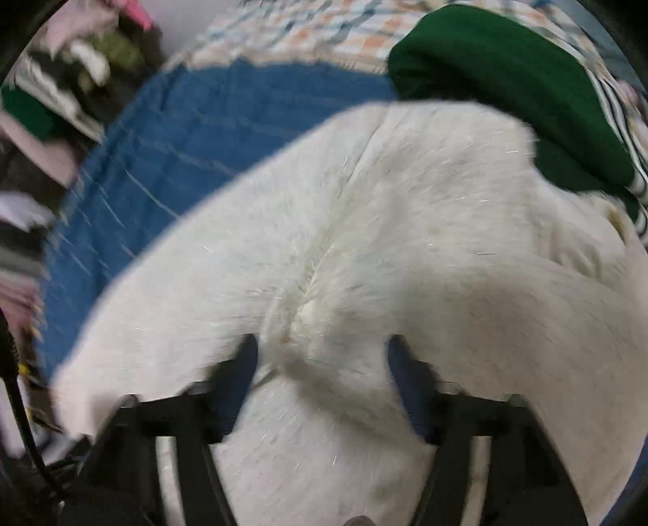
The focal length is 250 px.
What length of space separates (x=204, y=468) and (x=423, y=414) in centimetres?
7.0

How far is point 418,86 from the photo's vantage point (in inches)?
9.54

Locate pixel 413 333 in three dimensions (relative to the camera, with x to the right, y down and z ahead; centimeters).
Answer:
(5.4, 3.3, 14.0)

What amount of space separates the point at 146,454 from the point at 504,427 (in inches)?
4.66

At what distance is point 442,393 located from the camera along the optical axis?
74 millimetres

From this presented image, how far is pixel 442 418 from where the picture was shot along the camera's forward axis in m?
0.07

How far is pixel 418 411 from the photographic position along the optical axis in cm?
7.6

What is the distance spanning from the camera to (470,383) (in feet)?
0.41

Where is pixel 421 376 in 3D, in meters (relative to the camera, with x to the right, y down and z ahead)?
(0.038, 0.038, 0.086)

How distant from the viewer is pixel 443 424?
62 millimetres

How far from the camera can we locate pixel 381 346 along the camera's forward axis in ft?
0.46

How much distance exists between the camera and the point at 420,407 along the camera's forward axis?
7.4cm

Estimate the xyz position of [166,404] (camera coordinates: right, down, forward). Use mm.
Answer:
(-56, 45, 69)

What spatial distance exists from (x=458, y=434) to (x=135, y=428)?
4.04 inches

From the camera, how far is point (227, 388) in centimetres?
8.2
